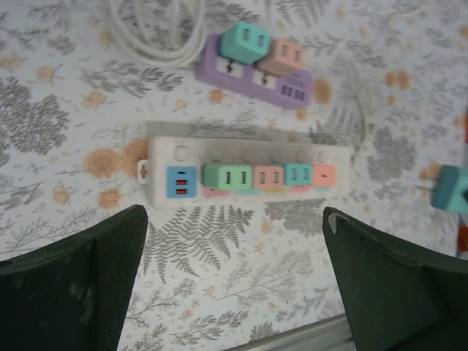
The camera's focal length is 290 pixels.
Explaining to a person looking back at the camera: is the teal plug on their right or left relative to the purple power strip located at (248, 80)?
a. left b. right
a
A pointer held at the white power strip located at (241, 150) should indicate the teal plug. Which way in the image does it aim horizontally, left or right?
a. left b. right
b
